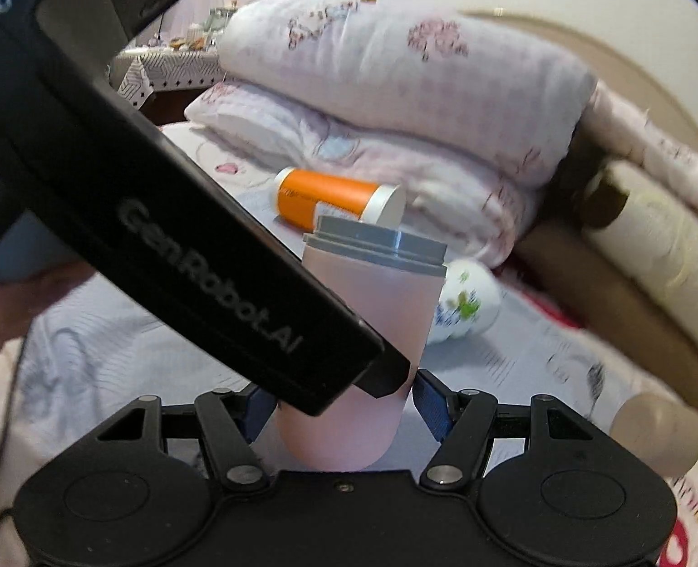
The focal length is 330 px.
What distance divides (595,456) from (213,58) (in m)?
1.423

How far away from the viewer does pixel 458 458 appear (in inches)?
2.39

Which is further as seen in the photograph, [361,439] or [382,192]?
[382,192]

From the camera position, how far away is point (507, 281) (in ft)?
1.573

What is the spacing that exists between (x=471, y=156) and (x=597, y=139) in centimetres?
23.4

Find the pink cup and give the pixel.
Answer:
[374,313]

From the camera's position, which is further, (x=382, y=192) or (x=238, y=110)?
(x=238, y=110)

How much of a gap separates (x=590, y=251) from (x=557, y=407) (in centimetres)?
46.8

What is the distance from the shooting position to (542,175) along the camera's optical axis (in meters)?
0.407

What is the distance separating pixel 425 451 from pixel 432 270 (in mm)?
145

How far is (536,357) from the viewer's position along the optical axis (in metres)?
0.308

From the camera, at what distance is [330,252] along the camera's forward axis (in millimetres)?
108

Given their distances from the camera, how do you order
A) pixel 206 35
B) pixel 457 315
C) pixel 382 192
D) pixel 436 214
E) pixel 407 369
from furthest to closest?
pixel 206 35 → pixel 436 214 → pixel 382 192 → pixel 457 315 → pixel 407 369

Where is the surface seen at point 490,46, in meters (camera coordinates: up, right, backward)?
(0.290, 0.172, -0.307)

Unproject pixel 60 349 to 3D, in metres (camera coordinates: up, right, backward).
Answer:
(-0.043, -0.201, -0.167)

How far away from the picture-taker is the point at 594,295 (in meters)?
0.405

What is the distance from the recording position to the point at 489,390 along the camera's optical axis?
0.838ft

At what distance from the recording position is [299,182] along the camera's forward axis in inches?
14.10
